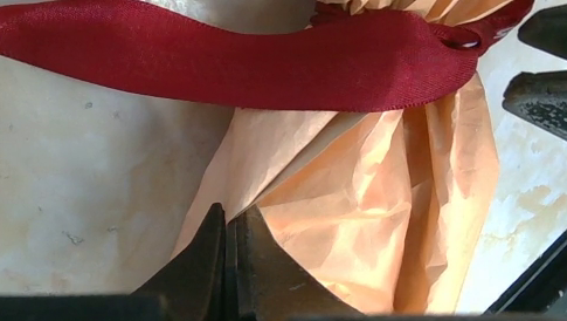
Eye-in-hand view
camera-to-pixel (265,103) distance: 13 centimetres.
pixel (246,280)–pixel (265,103) distance: 5 centimetres.
depth reading for pixel (246,280): 9 centimetres.
measured depth of pixel (125,121): 14 centimetres.
pixel (116,247) camera depth: 15 centimetres.
